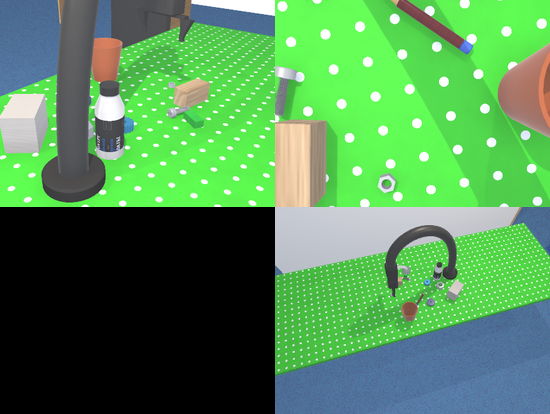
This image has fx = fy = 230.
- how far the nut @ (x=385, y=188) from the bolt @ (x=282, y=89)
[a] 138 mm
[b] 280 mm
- a
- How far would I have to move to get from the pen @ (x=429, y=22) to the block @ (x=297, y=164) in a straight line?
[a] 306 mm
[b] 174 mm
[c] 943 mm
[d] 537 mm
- b
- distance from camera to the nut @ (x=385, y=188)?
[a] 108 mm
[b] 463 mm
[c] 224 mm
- c
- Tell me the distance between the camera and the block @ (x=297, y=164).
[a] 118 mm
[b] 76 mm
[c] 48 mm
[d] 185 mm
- d
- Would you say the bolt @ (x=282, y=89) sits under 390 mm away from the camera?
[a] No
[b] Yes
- b
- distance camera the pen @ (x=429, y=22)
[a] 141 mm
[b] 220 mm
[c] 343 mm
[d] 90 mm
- b
